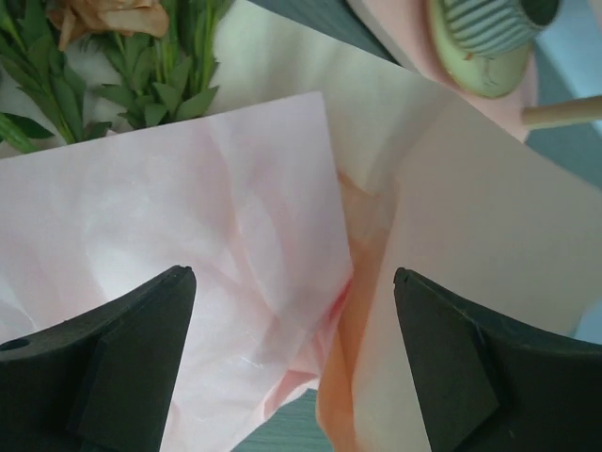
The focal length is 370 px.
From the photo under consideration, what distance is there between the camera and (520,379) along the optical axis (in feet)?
0.213

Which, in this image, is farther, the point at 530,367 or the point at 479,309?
the point at 479,309

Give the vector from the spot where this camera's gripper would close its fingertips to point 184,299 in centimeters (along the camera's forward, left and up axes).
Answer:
(-1.4, 4.0, -0.8)

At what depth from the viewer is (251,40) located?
0.310 m

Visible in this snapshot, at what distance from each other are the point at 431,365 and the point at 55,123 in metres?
0.234

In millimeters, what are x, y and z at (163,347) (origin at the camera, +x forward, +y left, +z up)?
(113, 43, -37)

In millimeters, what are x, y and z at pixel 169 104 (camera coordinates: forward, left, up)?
(231, 83, 77)

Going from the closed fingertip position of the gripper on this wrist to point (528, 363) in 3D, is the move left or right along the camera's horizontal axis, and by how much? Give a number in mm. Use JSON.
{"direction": "right", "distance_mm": 42}

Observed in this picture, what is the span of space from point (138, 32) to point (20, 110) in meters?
0.091

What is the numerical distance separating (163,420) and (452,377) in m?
0.087

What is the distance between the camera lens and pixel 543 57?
591 millimetres

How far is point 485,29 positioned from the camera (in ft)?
1.172

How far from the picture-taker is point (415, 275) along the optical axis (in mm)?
129

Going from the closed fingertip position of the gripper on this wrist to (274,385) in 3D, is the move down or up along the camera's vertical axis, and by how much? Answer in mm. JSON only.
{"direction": "down", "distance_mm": 106}

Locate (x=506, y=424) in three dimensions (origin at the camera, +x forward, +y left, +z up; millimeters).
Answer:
(71, -40, -38)

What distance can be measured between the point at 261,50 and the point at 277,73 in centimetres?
2.3

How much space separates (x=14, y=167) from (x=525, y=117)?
0.566 m

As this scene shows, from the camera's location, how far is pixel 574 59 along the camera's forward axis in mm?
626

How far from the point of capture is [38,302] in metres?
0.242

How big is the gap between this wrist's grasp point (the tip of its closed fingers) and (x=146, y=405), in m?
0.070

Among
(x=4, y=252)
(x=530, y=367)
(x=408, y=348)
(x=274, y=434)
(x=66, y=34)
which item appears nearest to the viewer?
(x=530, y=367)

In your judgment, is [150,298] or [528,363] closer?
[528,363]

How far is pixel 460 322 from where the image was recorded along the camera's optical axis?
8.9 centimetres

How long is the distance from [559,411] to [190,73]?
26.1cm

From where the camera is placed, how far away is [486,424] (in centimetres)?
7.7

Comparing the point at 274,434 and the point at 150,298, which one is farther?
the point at 274,434

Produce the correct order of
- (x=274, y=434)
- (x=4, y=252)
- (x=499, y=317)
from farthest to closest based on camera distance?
(x=274, y=434), (x=4, y=252), (x=499, y=317)
